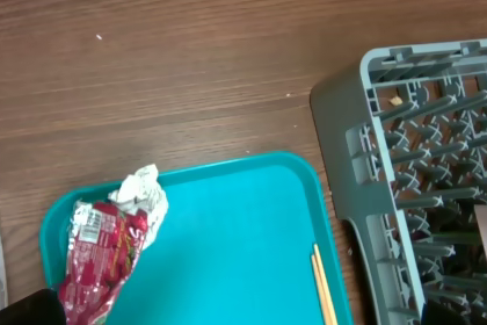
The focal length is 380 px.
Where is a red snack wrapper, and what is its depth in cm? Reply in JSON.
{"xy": [109, 232], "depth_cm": 35.8}
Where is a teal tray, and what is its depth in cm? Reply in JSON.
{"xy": [215, 322], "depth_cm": 40.5}
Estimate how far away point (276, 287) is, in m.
0.429
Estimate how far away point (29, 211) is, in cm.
37.4
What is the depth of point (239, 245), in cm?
42.5
